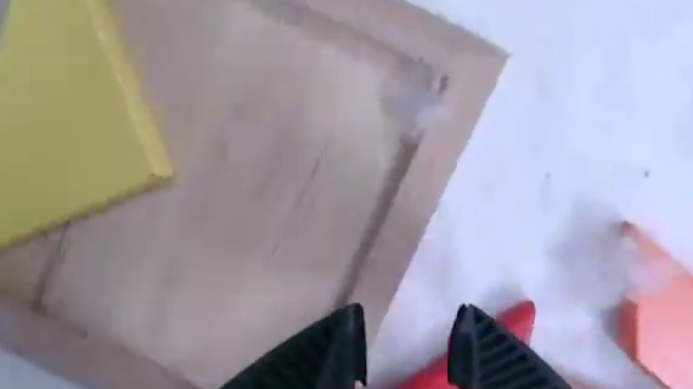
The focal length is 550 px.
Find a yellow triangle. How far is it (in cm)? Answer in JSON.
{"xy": [63, 94], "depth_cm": 13.5}
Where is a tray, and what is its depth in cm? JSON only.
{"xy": [422, 191], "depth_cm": 13.9}
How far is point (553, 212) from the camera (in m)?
0.14
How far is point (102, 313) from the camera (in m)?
0.15
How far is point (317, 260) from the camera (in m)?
0.14
